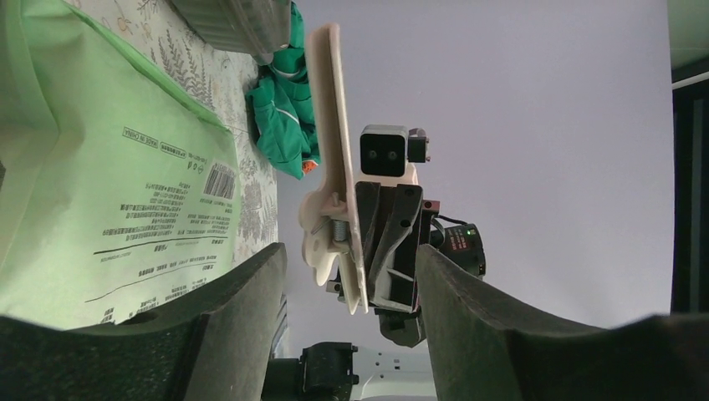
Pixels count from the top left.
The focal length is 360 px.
Query: How far away from the viewer does the clip at pixel (334, 168) sit? In mm, please.
Result: 144
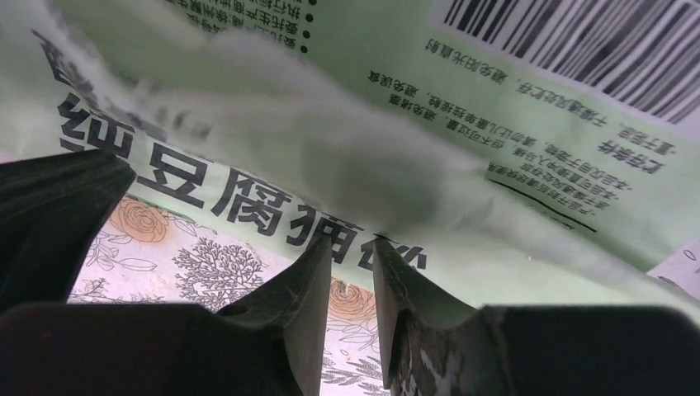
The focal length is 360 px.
Query: How far away from the viewer does the bag at pixel (512, 106) sit? In mm, please.
Result: 89
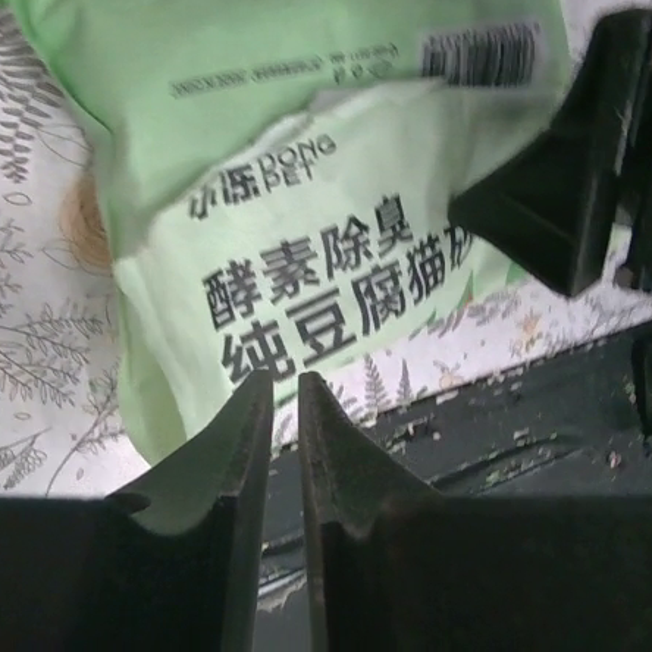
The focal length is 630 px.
Query: How far away from the viewer does the bag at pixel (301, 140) sit? In mm, please.
Result: 243
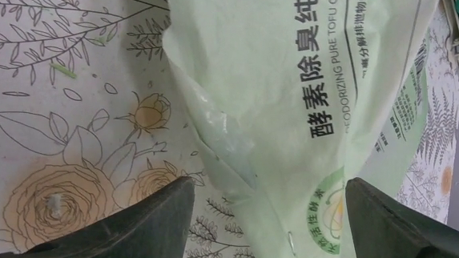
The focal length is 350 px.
Query: How far away from the viewer does the bag at pixel (304, 84) sit? In mm, please.
Result: 160
